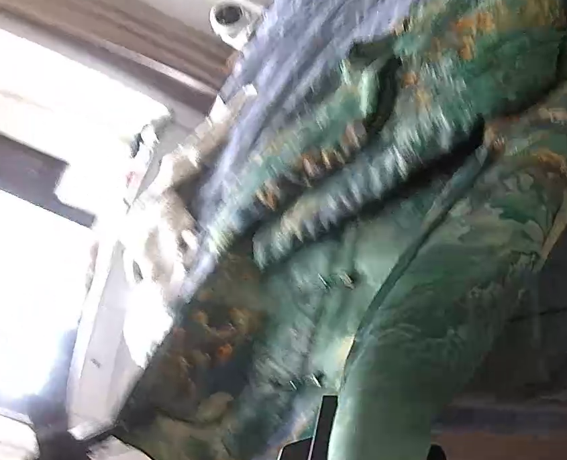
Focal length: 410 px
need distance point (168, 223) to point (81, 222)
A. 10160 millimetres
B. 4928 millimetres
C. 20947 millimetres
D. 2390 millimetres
D. 2390 millimetres
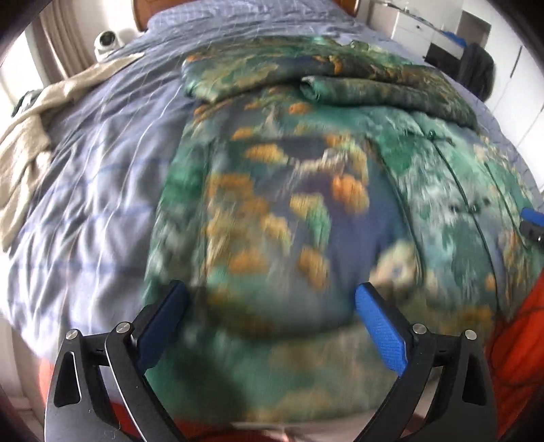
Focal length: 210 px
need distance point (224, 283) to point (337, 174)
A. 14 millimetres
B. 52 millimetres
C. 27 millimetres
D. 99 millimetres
D. 99 millimetres
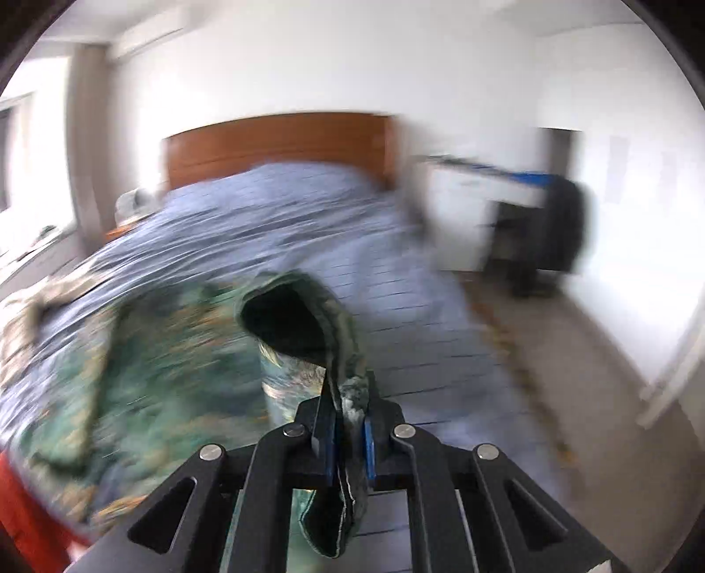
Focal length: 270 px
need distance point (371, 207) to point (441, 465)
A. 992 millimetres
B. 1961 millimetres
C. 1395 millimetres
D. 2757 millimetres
C. 1395 millimetres
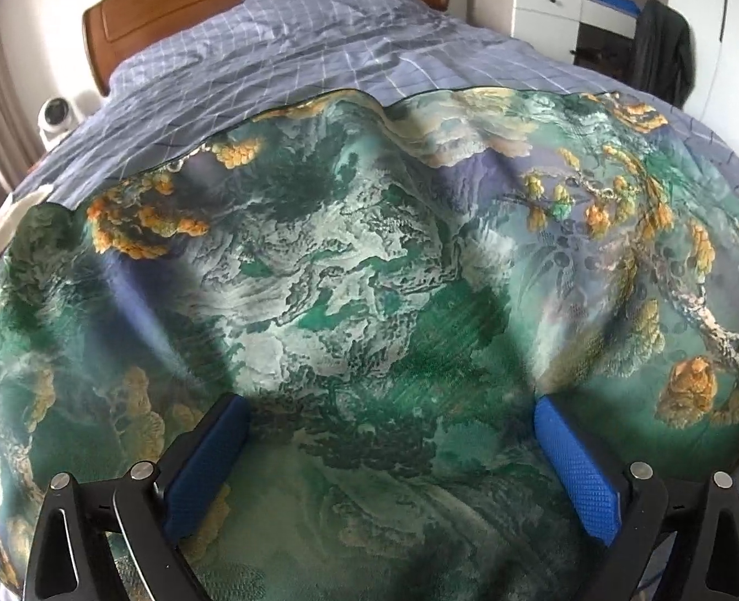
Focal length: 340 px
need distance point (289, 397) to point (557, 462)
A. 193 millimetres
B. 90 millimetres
B. 90 millimetres
